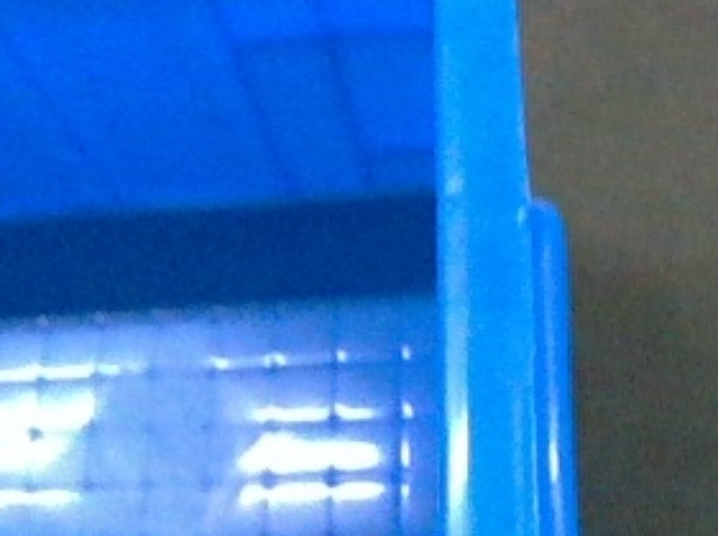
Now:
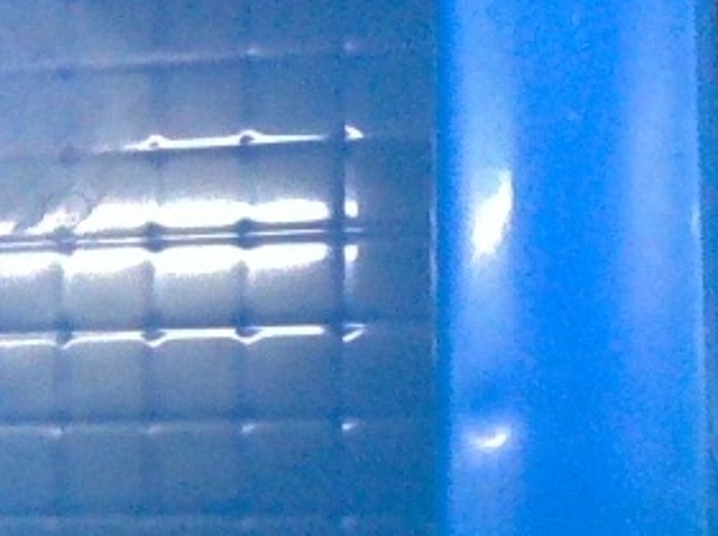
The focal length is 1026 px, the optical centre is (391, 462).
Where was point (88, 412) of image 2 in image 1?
out of view
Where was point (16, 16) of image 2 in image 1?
[177, 386]
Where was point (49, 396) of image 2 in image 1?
out of view
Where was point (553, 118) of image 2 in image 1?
out of view
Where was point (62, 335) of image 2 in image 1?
out of view
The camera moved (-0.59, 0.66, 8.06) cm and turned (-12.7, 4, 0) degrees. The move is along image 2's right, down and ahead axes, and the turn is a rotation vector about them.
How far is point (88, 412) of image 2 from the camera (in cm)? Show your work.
Same point in image 1: out of view, so can't triangulate
Estimated depth ≈ 23.2 cm
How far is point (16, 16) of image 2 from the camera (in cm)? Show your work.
Same point in image 1: (177, 386)
Lens distortion: small
Without the rotation = (177, 386) rotated by (12.7, -4, 0) degrees = (90, 146)
Disparity in y = 146 − 16 = 130 px
Pixels from centre = 146 − 462 = -316 px
Depth = (focal length × move down − pixels from centre × move ahead) ÷ disparity = (1026 × 0.66 − (-316) × 8.06) ÷ 130 = (677.16 − (-2546.96)) ÷ 130 = 3224.12 ÷ 130 = 24.8 cm
